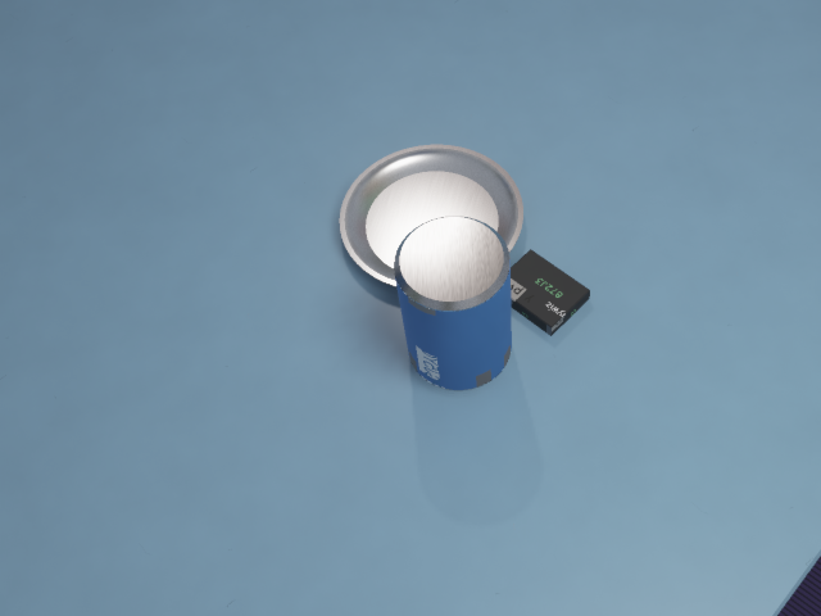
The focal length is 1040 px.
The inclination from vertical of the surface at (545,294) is 90°.
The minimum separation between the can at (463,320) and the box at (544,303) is 1.3 centimetres.
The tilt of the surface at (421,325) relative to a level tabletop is 90°.
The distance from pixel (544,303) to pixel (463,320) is 11.7 centimetres.
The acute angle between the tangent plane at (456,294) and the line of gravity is 89°.
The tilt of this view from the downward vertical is 34°.
